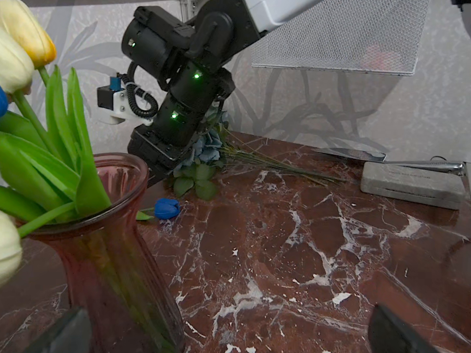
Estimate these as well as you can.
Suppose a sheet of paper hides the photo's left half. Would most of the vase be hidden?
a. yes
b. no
a
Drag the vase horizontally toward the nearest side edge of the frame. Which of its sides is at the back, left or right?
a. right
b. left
a
